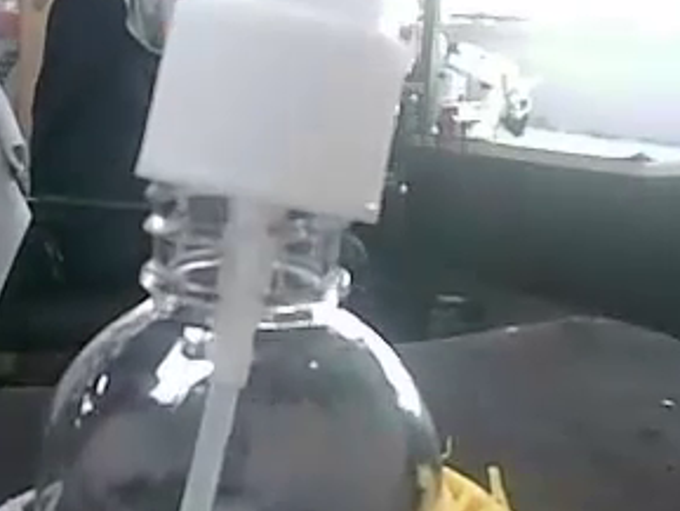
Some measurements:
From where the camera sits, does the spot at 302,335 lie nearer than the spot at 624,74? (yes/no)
Yes.
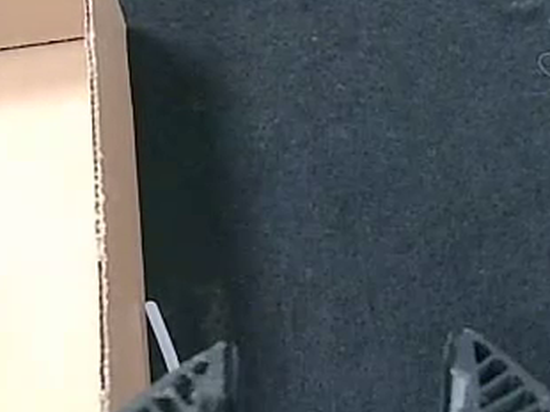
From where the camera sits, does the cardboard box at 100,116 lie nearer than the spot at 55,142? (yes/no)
Yes.
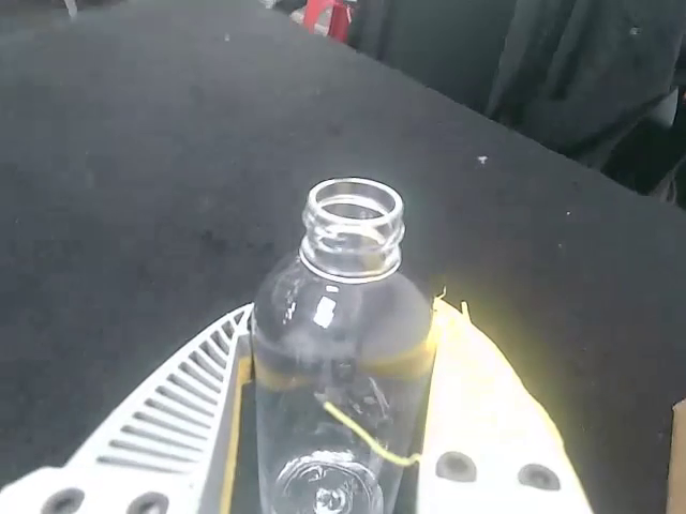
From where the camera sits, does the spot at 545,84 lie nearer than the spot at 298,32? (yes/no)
No.
